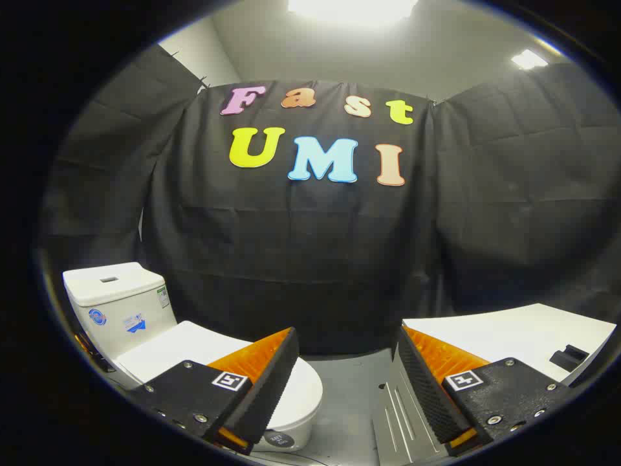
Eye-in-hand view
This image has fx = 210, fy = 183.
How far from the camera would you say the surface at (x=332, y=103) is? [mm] 1151 millimetres
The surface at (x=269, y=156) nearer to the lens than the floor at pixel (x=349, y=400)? no
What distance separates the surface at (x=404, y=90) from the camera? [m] 1.179 metres
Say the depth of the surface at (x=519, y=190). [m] 0.527 metres
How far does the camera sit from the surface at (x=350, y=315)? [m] 1.076 metres
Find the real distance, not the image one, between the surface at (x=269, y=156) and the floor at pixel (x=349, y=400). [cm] 142.9 centimetres
